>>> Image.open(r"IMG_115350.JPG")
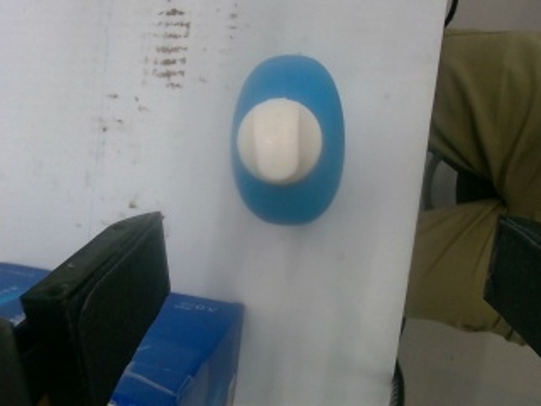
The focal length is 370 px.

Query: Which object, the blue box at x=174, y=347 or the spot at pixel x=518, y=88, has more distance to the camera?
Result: the spot at pixel x=518, y=88
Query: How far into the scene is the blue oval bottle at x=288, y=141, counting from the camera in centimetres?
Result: 13.1 centimetres
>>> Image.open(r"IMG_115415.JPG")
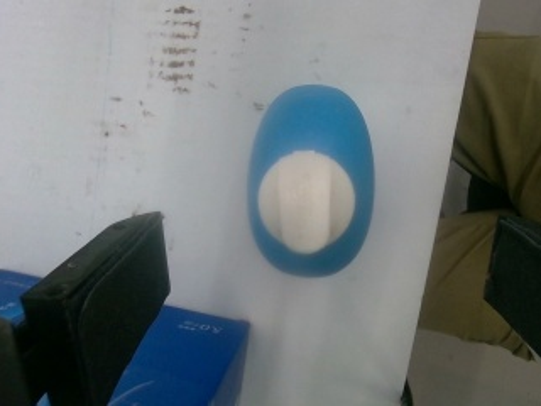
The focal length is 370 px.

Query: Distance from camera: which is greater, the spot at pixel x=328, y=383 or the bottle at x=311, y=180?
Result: the spot at pixel x=328, y=383
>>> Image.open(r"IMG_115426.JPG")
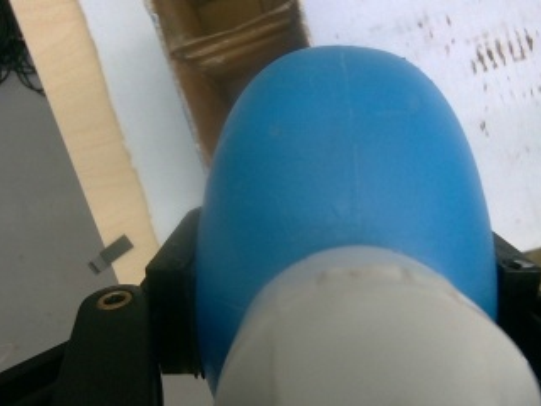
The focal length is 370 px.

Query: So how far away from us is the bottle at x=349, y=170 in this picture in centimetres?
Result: 8.2 centimetres
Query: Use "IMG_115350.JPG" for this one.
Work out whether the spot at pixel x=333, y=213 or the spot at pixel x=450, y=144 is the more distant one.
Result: the spot at pixel x=450, y=144
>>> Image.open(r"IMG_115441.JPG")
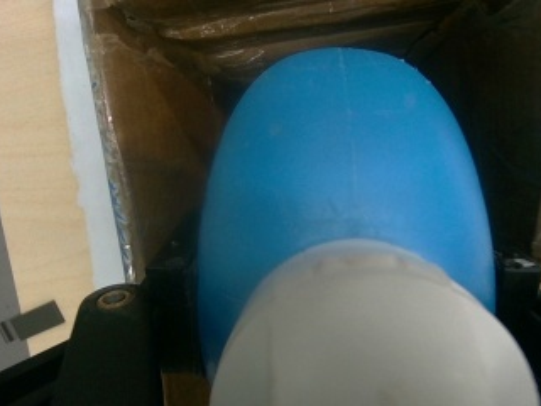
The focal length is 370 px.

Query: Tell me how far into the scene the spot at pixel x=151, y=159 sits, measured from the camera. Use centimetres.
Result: 10.4 centimetres
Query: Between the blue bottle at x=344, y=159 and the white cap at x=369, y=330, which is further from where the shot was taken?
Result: the blue bottle
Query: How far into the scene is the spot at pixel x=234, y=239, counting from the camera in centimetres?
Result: 8.3 centimetres
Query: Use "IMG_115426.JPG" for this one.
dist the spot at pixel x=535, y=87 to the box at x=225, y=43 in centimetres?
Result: 35.7 centimetres
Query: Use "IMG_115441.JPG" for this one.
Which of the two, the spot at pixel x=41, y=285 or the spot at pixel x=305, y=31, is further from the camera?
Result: the spot at pixel x=41, y=285
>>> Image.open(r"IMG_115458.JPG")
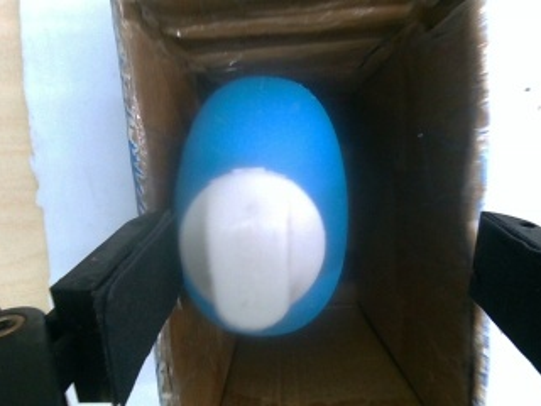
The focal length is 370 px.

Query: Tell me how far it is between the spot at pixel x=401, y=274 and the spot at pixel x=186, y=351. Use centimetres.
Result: 10.3 centimetres
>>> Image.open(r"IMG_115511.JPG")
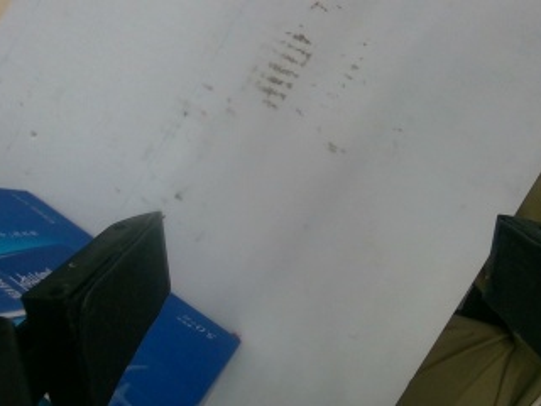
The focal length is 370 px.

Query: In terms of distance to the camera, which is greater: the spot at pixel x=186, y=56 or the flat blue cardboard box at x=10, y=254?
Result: the spot at pixel x=186, y=56
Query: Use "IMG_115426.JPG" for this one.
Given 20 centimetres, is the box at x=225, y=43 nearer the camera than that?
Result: no
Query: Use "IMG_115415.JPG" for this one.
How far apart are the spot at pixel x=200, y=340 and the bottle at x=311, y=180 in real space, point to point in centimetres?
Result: 21.0 centimetres
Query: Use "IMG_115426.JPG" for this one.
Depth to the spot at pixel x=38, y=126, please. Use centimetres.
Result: 117.8 centimetres
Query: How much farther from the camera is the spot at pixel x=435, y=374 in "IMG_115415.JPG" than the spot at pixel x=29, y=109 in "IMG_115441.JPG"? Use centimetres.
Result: 64.1 centimetres
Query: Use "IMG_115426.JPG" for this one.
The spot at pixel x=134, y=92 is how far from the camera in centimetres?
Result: 45.3 centimetres
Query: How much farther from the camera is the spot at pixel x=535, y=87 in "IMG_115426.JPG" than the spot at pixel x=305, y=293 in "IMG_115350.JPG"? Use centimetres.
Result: 7.5 centimetres
